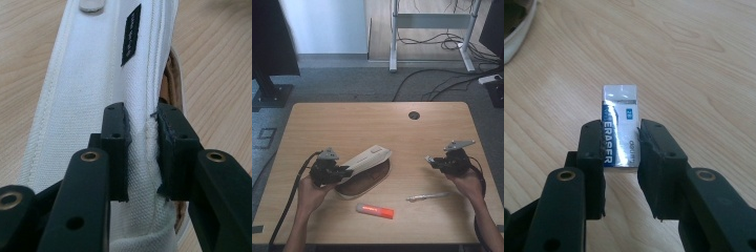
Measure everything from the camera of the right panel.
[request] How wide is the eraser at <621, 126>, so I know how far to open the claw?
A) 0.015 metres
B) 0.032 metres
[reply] A)
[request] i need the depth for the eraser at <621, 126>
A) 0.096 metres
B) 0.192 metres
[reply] A)
